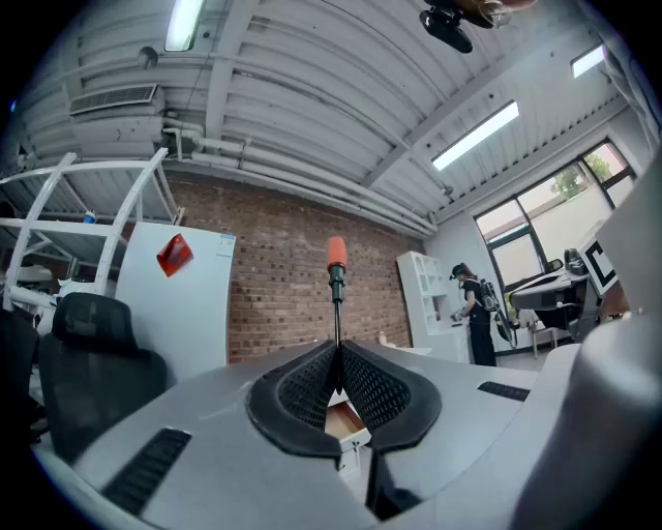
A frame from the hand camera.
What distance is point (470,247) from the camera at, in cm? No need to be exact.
Point (470,247) appears at a camera distance of 237 centimeters.
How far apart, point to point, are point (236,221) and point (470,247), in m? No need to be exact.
Between point (236,221) and point (470,247), the distance is 3.57 meters.
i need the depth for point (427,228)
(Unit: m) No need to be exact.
The distance between the lens and point (427,228) is 2.83 meters.
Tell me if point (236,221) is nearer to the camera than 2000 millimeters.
yes
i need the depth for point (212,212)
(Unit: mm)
The depth of point (212,212) is 1183 millimeters.
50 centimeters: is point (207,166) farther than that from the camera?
yes
